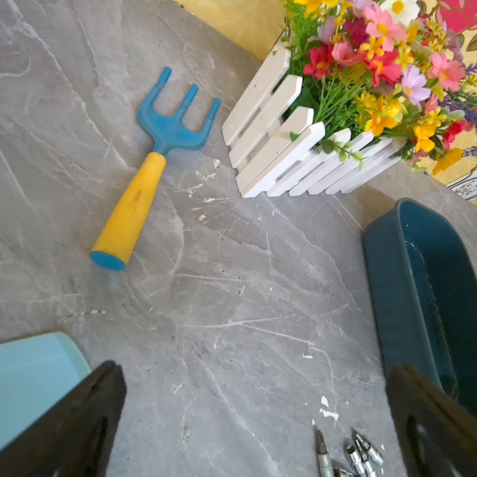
side offset the dark teal storage box at pixel x=437, y=333 (mm; use signs: + is right) = 266
gripper advance to level with the dark teal storage box at pixel x=437, y=333 (mm) = 225
